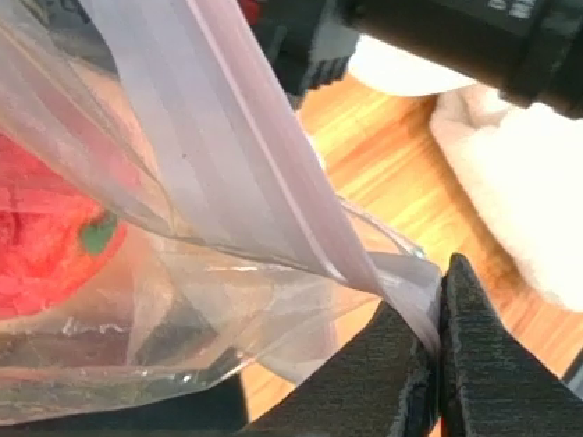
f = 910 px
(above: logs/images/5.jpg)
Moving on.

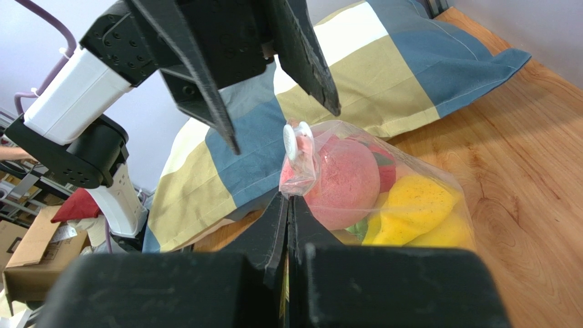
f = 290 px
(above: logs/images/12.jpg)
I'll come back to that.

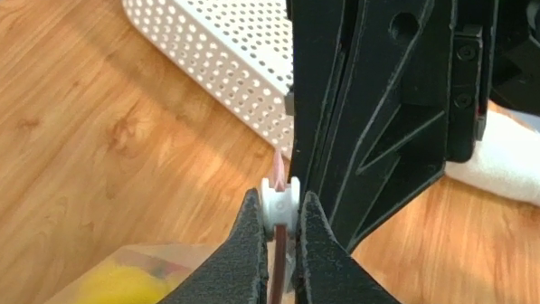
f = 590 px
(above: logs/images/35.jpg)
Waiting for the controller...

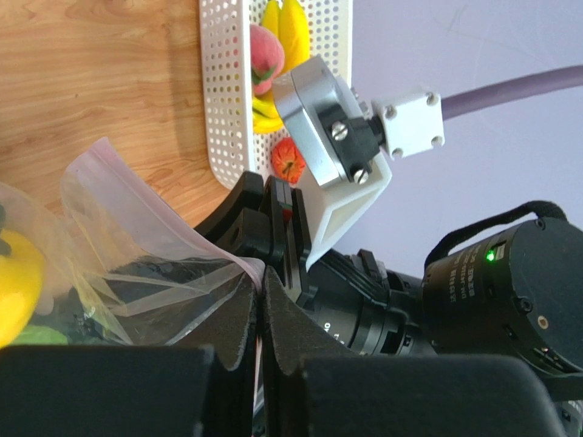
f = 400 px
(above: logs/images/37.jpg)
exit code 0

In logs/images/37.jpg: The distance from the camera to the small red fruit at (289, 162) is 553mm.
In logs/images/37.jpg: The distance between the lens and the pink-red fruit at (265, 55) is 437mm.
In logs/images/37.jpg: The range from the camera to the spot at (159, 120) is 401mm.
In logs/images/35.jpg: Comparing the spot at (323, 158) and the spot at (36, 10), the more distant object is the spot at (36, 10).
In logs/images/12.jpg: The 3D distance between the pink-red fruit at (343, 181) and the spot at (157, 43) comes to 130mm.
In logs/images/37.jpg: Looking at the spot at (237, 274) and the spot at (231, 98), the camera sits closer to the spot at (237, 274).
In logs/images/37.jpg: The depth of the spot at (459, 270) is 172mm.
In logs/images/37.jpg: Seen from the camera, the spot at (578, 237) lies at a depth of 159mm.
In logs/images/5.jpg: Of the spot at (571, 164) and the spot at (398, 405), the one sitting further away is the spot at (571, 164).
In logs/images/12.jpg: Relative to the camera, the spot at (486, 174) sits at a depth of 355mm.
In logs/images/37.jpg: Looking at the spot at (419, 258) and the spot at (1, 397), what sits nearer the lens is the spot at (1, 397).
